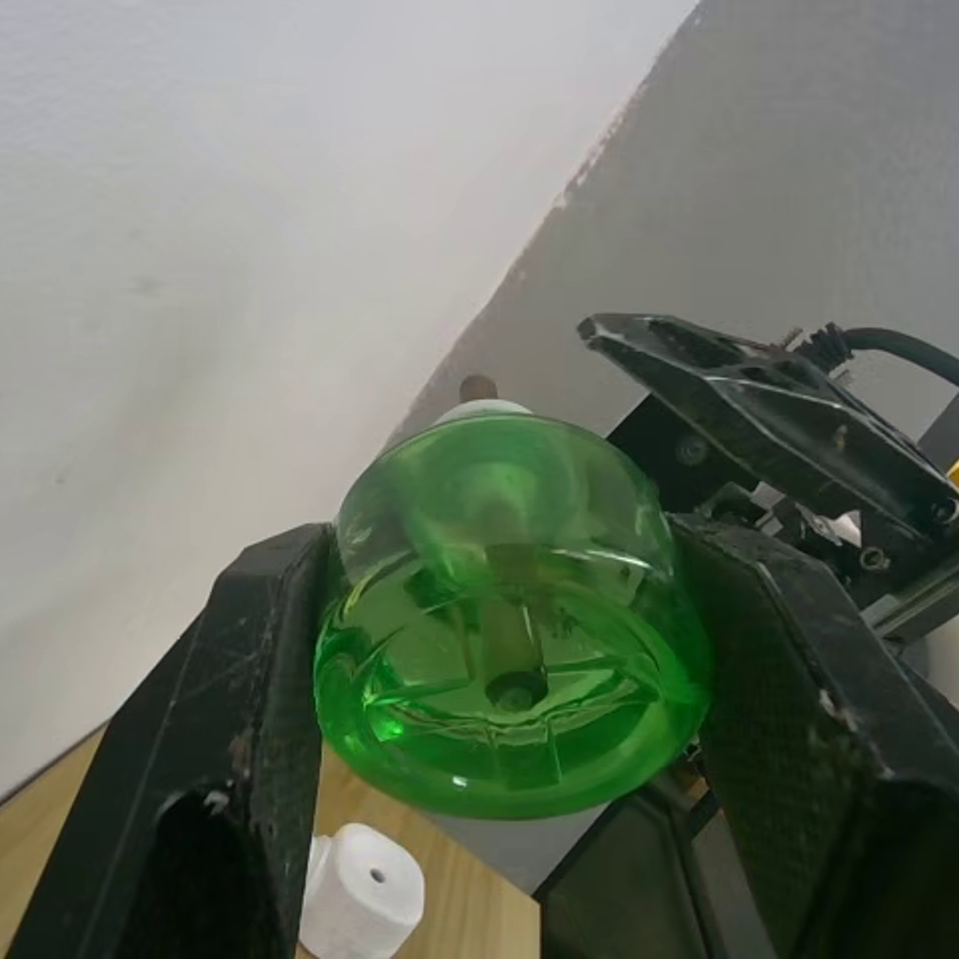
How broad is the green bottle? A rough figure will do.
4 centimetres

